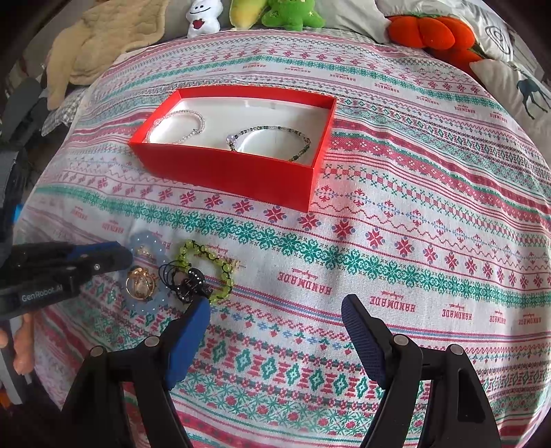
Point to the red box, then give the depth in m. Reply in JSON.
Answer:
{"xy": [240, 172], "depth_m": 0.147}

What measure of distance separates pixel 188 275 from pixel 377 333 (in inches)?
5.31

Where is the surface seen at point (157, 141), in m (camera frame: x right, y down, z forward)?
(-0.116, -0.098, 0.168)

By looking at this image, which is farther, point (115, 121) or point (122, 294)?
point (115, 121)

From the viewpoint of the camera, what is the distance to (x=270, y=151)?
15.5 centimetres

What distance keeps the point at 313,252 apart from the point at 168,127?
0.616 feet

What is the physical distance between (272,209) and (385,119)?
0.187 metres

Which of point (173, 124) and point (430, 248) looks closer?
point (430, 248)

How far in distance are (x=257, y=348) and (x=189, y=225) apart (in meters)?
0.115

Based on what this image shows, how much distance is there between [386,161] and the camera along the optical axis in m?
0.178

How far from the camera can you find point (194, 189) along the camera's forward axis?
188 millimetres

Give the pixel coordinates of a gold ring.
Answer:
[139, 283]

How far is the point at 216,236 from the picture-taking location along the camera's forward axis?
16.6 centimetres

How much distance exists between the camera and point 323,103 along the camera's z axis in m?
0.155

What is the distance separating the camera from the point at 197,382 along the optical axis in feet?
0.376

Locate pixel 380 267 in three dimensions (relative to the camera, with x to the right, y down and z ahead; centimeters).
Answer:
(8.0, 2.0, 15.0)

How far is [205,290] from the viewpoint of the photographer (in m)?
0.150

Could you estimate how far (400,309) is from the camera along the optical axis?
13.6 cm

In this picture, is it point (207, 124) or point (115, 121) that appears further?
point (115, 121)
